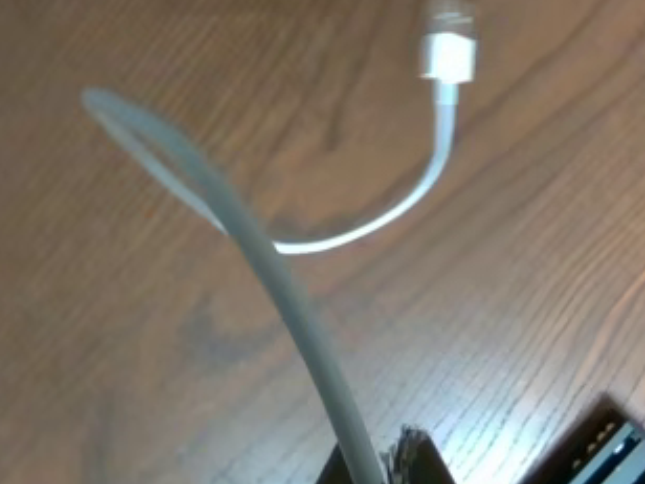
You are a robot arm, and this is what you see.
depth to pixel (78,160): 36.0 cm
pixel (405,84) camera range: 35.8 cm
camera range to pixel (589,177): 36.0 cm
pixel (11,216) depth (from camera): 36.1 cm
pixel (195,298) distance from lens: 36.3 cm
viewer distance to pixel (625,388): 36.4 cm
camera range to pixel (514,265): 36.2 cm
